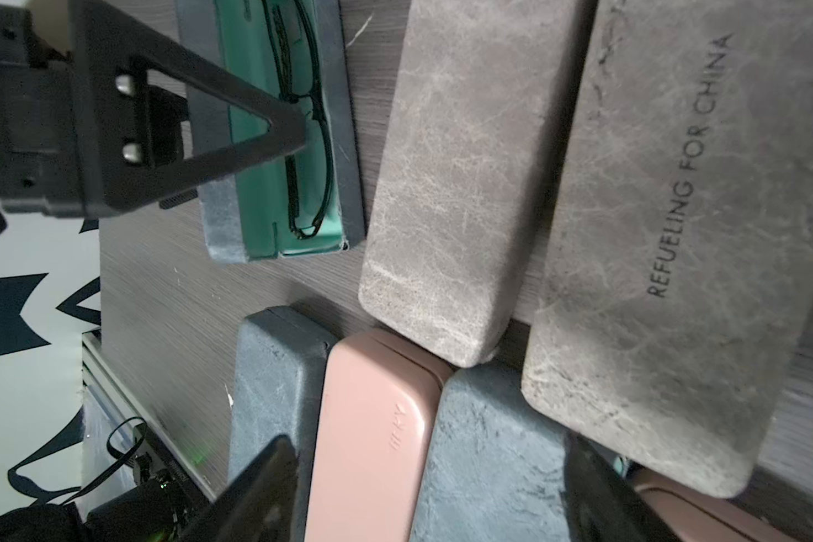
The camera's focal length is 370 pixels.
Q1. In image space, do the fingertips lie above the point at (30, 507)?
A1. yep

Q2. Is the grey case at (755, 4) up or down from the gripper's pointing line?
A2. up

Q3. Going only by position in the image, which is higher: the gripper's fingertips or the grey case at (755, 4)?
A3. the grey case at (755, 4)

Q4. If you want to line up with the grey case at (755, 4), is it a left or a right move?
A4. right

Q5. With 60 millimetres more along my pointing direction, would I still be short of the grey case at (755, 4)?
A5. nope

